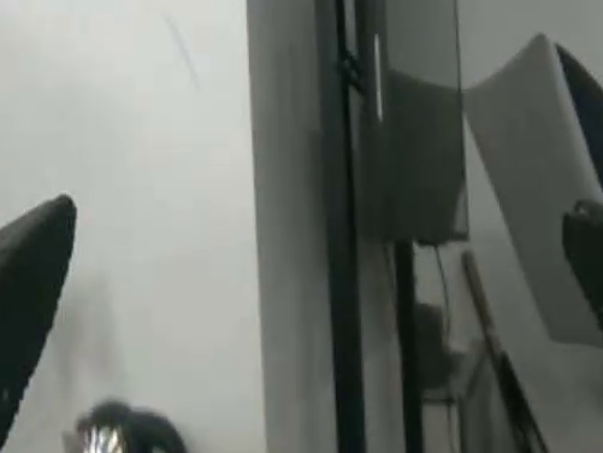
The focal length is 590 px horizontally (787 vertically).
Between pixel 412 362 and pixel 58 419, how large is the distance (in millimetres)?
797

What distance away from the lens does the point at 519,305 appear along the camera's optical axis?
9.997 ft

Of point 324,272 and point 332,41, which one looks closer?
point 332,41

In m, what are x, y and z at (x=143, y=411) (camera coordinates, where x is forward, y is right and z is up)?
(0.883, -0.241, -0.210)

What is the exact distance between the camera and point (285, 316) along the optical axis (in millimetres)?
983

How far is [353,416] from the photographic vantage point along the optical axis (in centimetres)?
93.5

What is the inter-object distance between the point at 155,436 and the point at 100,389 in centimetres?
19.0

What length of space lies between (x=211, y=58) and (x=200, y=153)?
116mm

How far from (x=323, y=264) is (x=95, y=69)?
1.630ft

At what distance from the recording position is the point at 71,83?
40.53 inches

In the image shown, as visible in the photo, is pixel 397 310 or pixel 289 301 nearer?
pixel 289 301

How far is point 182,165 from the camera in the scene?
3.114 ft

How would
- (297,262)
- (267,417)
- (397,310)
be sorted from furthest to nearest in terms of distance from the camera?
1. (397,310)
2. (297,262)
3. (267,417)

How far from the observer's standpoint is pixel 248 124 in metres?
0.914

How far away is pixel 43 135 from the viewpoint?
3.437 ft

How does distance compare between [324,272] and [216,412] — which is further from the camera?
[324,272]

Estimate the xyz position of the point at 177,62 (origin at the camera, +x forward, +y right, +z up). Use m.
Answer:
(0.956, -0.206, 0.204)

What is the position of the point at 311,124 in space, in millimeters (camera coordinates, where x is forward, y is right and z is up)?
(1142, 16, 149)

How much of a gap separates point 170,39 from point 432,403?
1.377 metres

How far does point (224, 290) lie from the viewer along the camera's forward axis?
919mm

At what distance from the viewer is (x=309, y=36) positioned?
45.97 inches

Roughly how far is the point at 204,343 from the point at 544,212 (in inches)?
37.62

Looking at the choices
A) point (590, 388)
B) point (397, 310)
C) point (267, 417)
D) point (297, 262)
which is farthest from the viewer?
point (590, 388)
